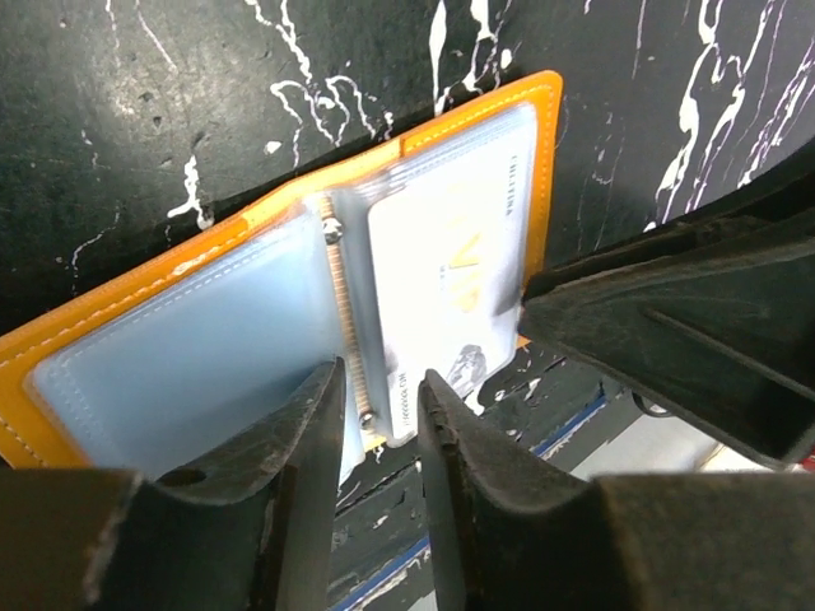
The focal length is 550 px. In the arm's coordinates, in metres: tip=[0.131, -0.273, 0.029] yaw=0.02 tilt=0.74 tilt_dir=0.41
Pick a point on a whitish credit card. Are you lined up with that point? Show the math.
Whitish credit card: at (448, 255)
Spot straight below the gripper: (363, 364)
Error right in the image ≈ 0.027 m
Error up in the image ≈ 0.027 m
Image right, in the arm's axes = (cos(yaw), sin(yaw)) = (cos(0.02), sin(0.02)) = (1.000, 0.020)
Image up, in the arm's axes = (-sin(yaw), cos(yaw)) = (-0.020, 1.000)
Move = error right × image right + error up × image up = 0.027 × (1.000, 0.020) + 0.027 × (-0.020, 1.000) = (0.026, 0.028) m
Goal = tip + move = (0.131, -0.273) + (0.026, 0.028) = (0.157, -0.245) m
Distance to move = √(0.026² + 0.028²) = 0.038 m
Lined up (within 0.02 m)? 0.038 ≥ 0.02, so no
